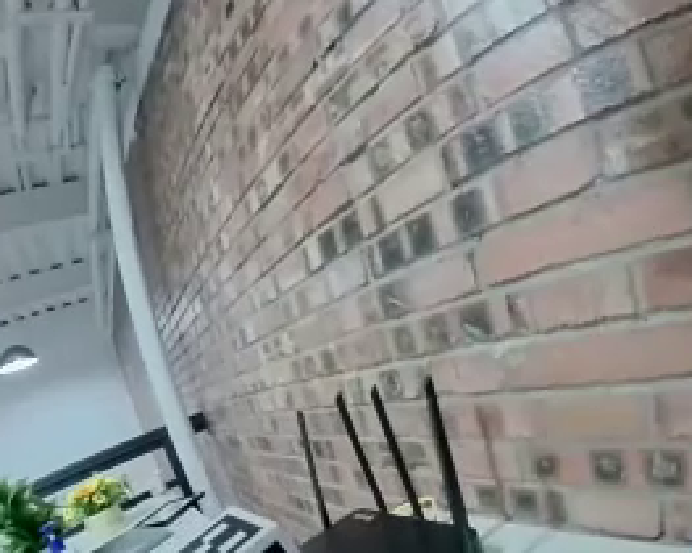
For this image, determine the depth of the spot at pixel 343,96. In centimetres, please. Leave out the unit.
61.0
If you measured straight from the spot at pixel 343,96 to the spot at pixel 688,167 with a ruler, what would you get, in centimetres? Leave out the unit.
47.8
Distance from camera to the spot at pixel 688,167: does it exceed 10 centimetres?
Yes.
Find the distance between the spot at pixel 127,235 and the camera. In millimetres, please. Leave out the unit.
1587
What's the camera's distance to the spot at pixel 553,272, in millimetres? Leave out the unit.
357
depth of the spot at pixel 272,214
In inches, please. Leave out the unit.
33.0
